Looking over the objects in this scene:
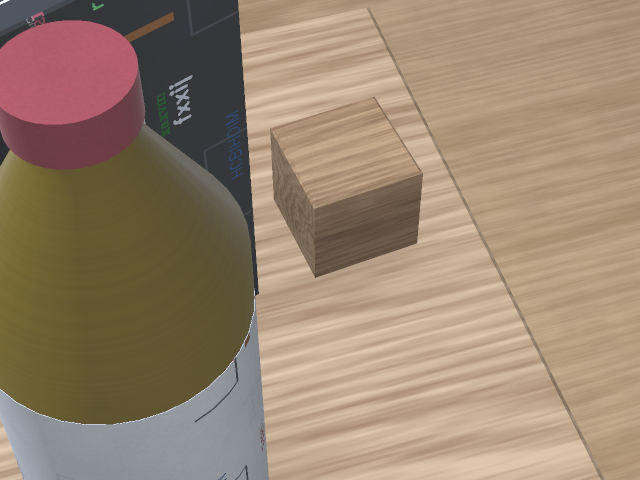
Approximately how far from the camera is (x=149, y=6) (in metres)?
0.340

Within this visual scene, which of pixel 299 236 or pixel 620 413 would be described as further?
pixel 620 413

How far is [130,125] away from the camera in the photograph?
0.263 m

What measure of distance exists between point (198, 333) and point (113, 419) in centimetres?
3.0

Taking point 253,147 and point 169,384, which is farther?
point 253,147

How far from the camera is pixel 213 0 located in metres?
0.354

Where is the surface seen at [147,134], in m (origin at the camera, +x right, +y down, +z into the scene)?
(-0.037, -0.023, 0.282)

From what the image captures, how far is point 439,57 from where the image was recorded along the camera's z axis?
1.504 m

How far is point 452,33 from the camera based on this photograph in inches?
60.23

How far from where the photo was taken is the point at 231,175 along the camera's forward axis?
41.1 cm

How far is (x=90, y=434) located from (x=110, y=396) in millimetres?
17

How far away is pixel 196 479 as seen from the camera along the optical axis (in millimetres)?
332

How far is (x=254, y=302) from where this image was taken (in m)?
0.322

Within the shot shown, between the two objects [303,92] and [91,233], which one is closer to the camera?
[91,233]

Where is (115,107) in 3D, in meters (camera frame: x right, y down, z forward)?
(-0.040, -0.026, 0.255)

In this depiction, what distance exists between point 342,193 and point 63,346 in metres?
0.178

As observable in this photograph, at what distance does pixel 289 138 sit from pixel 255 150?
5.4 centimetres
